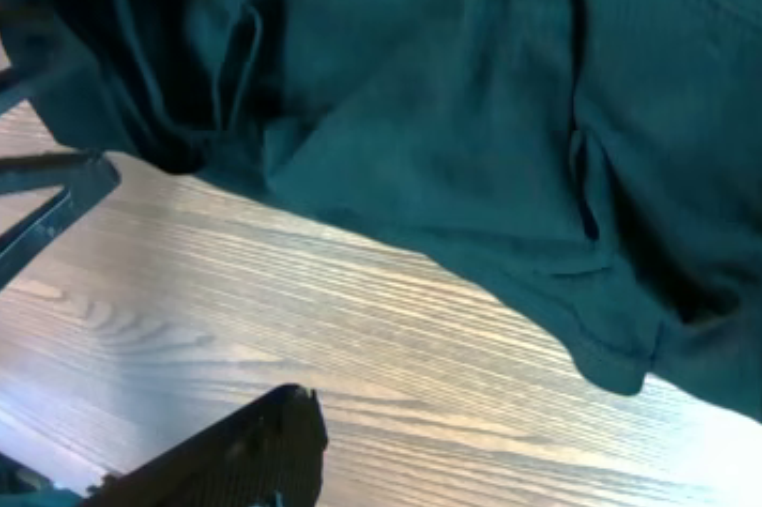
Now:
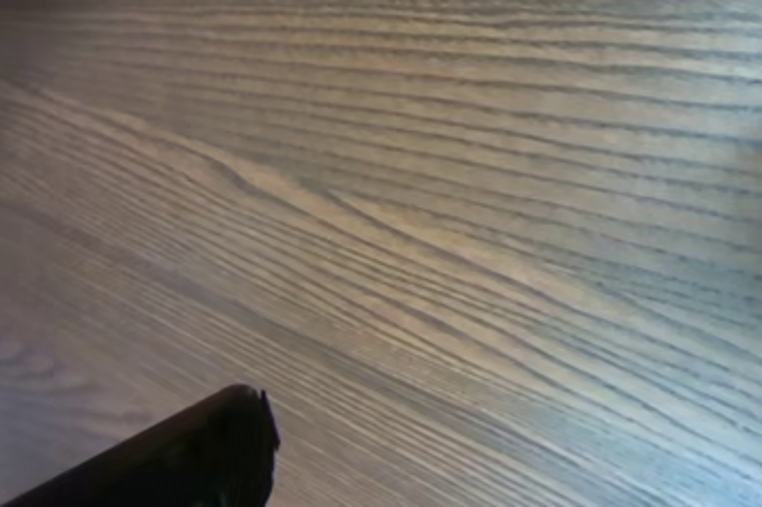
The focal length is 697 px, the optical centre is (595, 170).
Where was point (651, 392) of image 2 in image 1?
hidden
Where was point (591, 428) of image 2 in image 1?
hidden
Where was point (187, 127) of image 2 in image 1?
hidden
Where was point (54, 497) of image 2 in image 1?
on the gripper
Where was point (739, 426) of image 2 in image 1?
hidden
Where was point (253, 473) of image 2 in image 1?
on the gripper
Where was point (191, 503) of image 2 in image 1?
on the gripper
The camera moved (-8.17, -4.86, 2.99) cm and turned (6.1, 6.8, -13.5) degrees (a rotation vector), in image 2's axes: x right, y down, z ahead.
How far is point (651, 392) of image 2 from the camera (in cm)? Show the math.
Match in image 1: hidden, so can't triangulate
Depth by eye ≈ 24.8 cm
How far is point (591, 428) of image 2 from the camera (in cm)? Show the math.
Match in image 1: hidden, so can't triangulate
Depth by eye ≈ 26.1 cm
